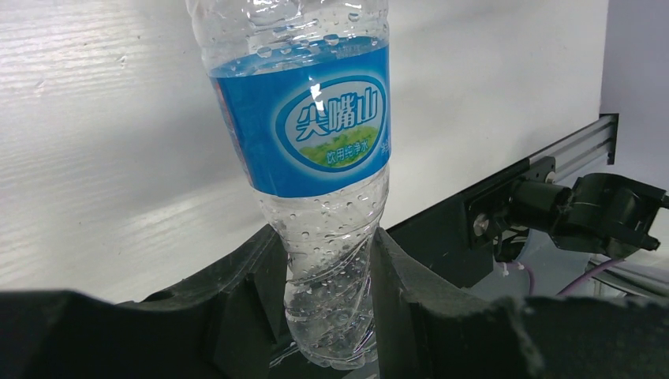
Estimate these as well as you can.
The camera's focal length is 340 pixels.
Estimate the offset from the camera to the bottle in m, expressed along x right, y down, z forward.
(-0.011, -0.038, 0.091)
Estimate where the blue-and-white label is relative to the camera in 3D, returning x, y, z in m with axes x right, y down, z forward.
(-0.009, -0.022, 0.096)
